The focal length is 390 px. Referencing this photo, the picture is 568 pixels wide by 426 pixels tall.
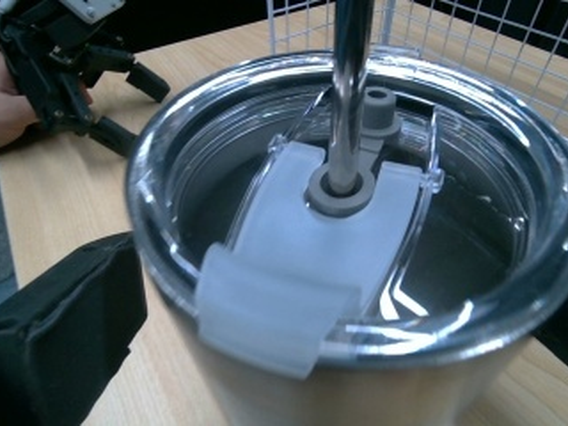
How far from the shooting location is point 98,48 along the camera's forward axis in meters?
0.351

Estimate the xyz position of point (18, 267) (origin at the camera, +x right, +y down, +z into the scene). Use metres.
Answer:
(-0.178, 0.037, 0.265)

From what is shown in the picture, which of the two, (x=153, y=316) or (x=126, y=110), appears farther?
(x=126, y=110)

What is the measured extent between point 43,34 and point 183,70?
0.175 m

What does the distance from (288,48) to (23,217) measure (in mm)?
347

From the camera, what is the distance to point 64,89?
30.9cm

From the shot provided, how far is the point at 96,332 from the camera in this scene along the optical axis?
7.0 cm

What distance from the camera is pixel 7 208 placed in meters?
0.305

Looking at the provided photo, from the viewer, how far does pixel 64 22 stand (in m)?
0.295

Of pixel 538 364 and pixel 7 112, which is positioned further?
pixel 7 112

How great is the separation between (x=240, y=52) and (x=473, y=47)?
0.288 m

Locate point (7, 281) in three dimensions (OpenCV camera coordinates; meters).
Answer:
(-0.256, 0.064, 0.365)

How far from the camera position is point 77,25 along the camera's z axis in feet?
0.982

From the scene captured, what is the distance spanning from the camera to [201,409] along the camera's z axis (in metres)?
0.195

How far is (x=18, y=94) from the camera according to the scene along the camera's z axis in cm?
33.5

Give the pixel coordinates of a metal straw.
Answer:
[350,87]

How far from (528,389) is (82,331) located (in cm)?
21.7

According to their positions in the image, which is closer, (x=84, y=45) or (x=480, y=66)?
(x=84, y=45)
